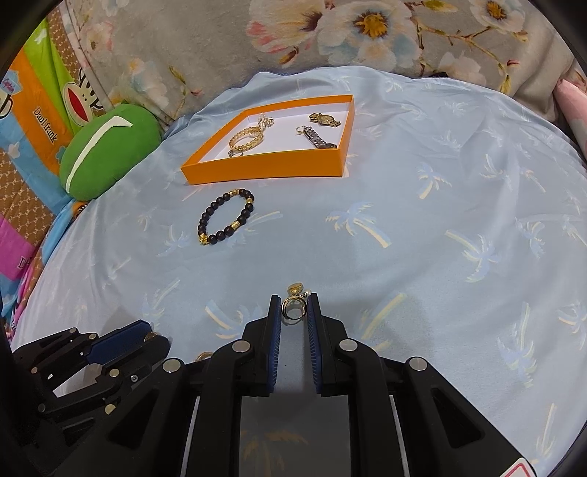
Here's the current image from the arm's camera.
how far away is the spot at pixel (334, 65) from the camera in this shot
about 37.9 centimeters
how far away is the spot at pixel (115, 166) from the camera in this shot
about 43.2 centimeters
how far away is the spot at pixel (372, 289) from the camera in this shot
about 13.2 centimeters
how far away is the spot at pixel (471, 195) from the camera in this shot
about 15.7 centimeters
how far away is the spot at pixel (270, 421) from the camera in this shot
about 9.3 centimeters
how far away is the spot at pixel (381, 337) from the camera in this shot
about 11.1 centimeters
